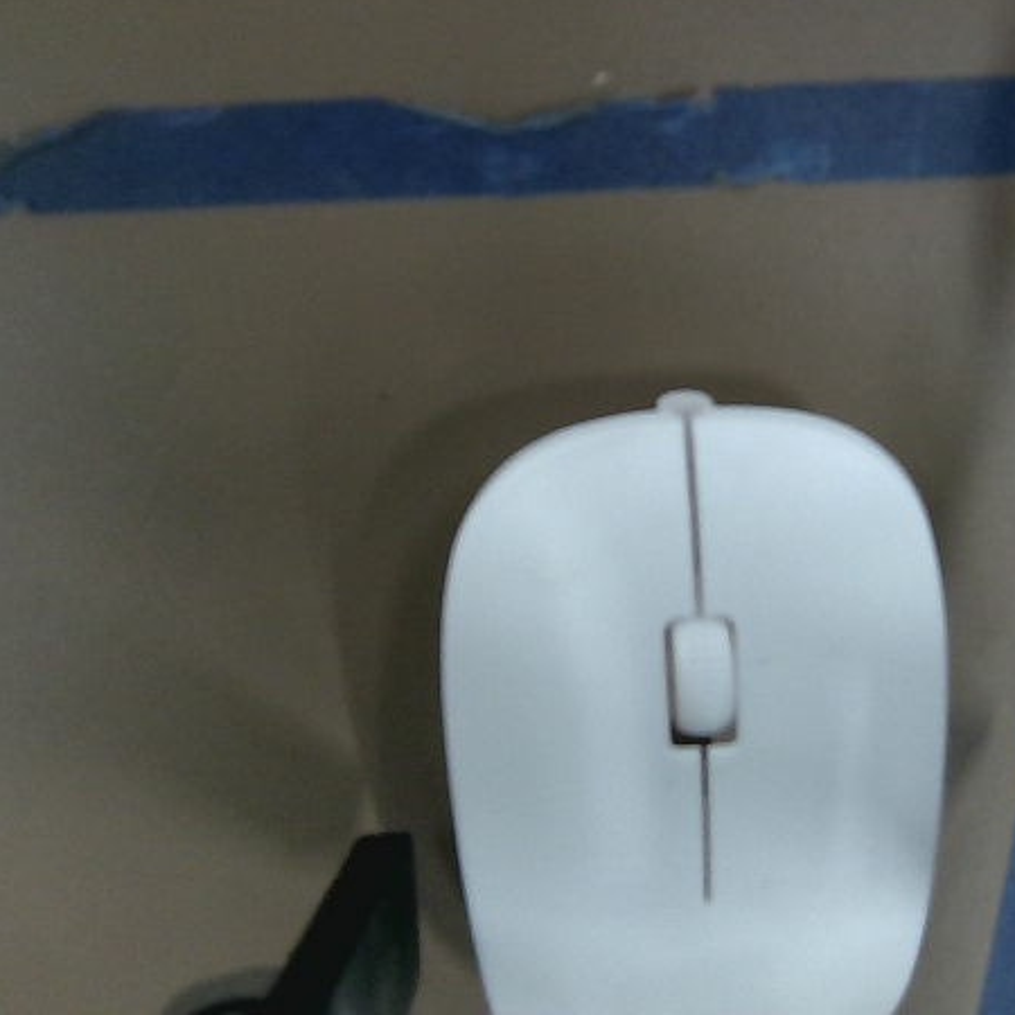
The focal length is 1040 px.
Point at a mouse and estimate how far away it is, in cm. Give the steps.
Position in the image: (693, 625)
Opposite edges: (443, 702), (946, 702)
Size in the image = 946 - 443 = 503 px
Physical size ≈ 5.9 cm
Depth = focal length × physical size / size in the image = 1040 × 5.9 / 503 = 12.2 cm
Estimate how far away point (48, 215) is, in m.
0.10
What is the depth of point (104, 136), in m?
0.10
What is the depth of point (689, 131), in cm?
10.5
